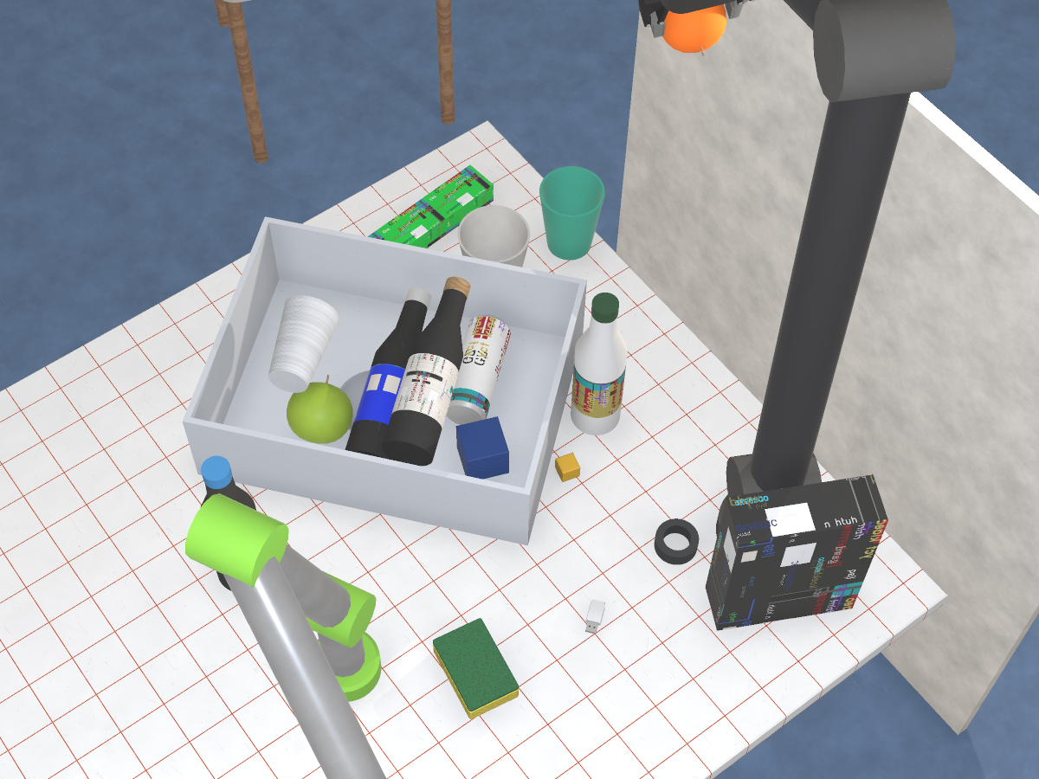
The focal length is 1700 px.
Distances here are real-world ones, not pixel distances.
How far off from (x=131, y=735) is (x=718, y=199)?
45.27 inches

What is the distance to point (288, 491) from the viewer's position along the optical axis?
6.538 ft

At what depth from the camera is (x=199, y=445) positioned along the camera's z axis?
1.949 meters

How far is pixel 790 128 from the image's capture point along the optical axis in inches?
87.25

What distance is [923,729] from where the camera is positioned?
273.1 cm

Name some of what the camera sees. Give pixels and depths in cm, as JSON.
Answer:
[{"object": "bottle", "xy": [387, 377], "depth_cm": 197.8}, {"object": "USB stick", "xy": [595, 615], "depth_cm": 191.0}]

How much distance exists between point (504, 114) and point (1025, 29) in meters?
1.117

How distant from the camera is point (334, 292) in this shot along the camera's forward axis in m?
2.153

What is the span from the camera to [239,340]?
2042mm

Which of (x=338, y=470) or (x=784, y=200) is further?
(x=784, y=200)

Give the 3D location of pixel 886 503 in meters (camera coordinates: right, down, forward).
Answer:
(0.544, 0.169, 2.526)

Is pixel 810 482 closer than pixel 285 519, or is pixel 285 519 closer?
pixel 810 482

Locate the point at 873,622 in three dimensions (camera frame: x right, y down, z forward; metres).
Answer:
(0.398, 0.263, 1.918)

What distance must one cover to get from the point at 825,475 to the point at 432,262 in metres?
0.534

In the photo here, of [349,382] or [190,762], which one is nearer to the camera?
[190,762]

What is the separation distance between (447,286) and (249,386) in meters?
0.277

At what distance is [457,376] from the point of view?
203.0cm

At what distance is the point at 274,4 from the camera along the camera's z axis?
3.581 meters
